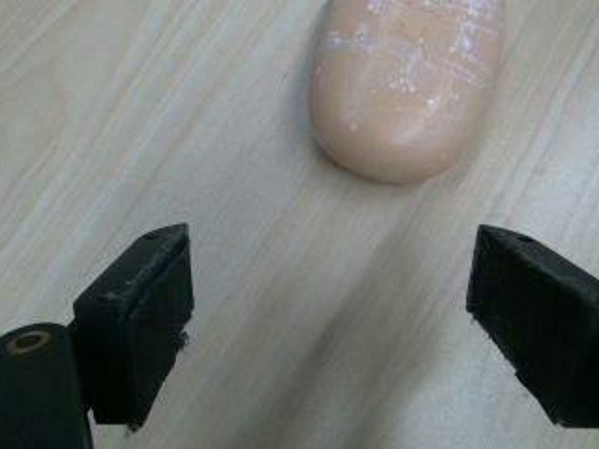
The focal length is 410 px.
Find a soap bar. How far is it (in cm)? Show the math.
Pixel: (405, 79)
Edge pixels: (309, 91), (491, 91)
Size in pixels = 491 - 309 = 182 px
Physical size: about 5.6 cm
Depth = focal length * physical size / size in pixels = 410 * 5.6 / 182 = 12.6 cm
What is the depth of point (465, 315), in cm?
13.3
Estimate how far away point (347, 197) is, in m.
0.142
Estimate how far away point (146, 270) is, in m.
0.075
